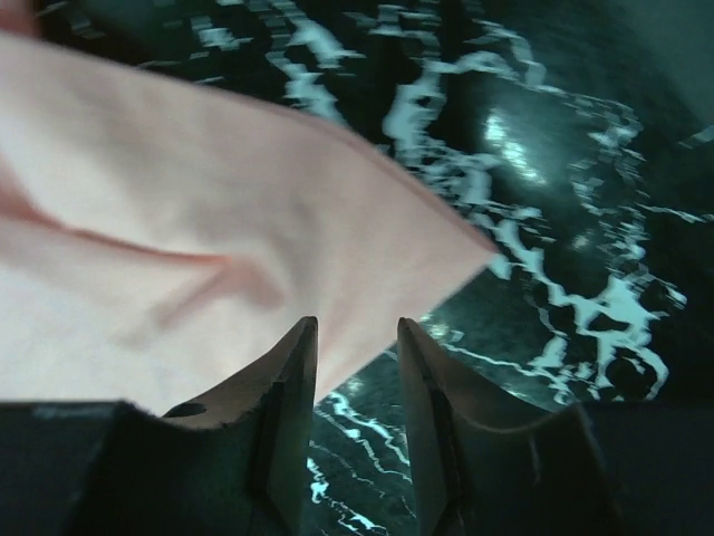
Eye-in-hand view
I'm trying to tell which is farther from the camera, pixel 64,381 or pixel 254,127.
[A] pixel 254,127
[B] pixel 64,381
B
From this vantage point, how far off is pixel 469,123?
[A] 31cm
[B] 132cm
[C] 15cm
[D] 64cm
C
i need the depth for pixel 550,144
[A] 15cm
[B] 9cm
A
